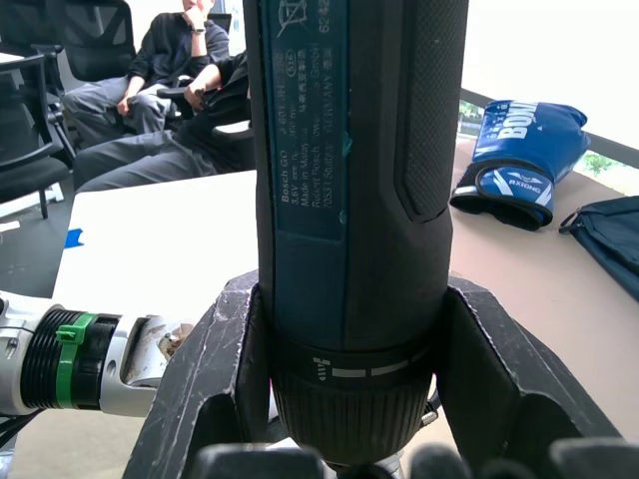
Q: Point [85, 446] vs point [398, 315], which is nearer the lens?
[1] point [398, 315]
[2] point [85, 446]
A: 1
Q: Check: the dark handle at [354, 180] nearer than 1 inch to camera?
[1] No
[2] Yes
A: 1
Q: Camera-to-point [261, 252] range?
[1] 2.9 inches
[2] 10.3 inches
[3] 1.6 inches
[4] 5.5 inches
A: 1
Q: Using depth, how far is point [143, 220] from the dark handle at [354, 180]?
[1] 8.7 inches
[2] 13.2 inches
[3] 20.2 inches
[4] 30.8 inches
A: 3
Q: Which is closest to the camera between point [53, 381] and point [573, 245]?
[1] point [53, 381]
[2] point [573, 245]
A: 1
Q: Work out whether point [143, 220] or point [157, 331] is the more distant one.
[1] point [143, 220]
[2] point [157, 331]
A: 1
